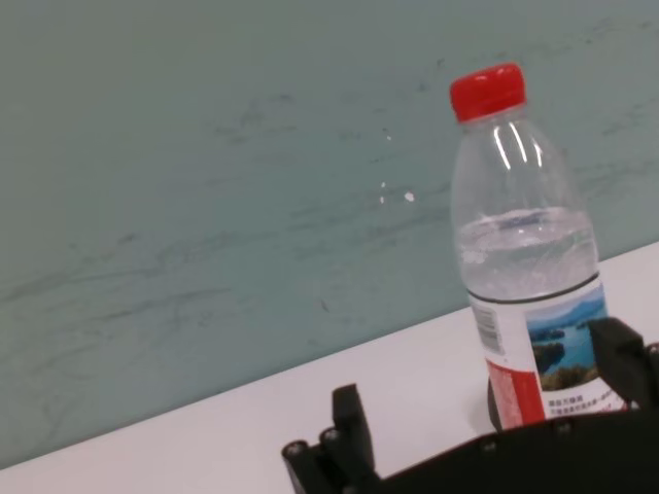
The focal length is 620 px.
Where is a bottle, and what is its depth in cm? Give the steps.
Pixel: (525, 252)
Endpoints: (457, 257), (592, 230)
Size in pixels = sqrt((592 - 457)^2 + (257 - 230)^2) = 138 px
Physical size: about 6.2 cm
Depth = focal length * physical size / size in pixels = 620 * 6.2 / 138 = 27.9 cm
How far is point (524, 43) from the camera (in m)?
0.570
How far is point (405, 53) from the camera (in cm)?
54.9
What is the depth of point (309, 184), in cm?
55.6
